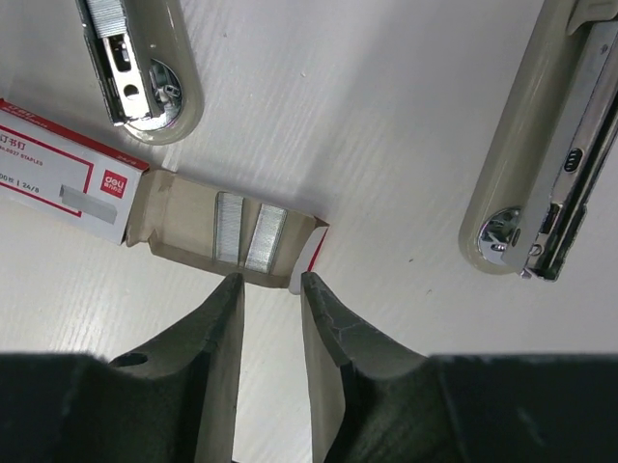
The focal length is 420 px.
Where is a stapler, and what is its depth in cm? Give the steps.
Pixel: (595, 40)
Endpoints: (507, 101), (610, 148)
Span in the image = √((610 - 507)² + (148 - 101)²) = 113 px
Physical span ≈ 4.1 cm
Distance = focal length · physical span / span in the image = 420 · 4.1 / 113 = 15.2 cm
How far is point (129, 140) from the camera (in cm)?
18.2
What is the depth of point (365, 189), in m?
0.188
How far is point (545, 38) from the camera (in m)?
0.157
